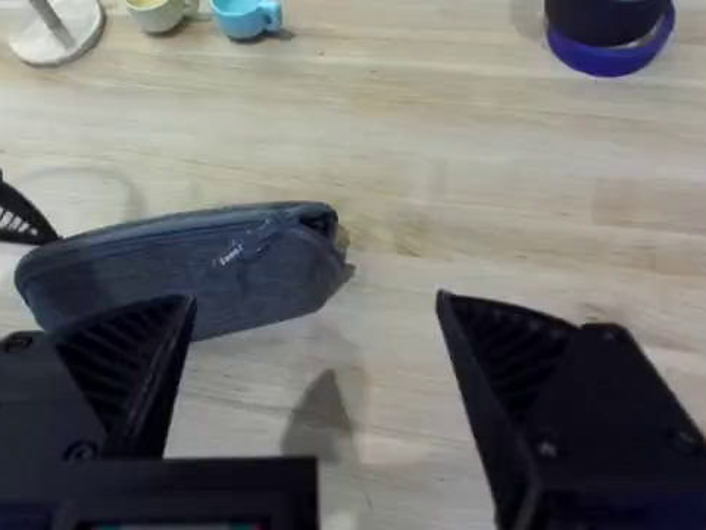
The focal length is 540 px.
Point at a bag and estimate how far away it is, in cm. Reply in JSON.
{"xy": [249, 256], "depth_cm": 36.0}
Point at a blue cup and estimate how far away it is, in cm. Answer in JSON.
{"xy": [246, 21], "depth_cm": 49.6}
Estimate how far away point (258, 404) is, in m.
0.397
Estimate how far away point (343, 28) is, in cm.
51.8
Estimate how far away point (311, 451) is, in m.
0.381
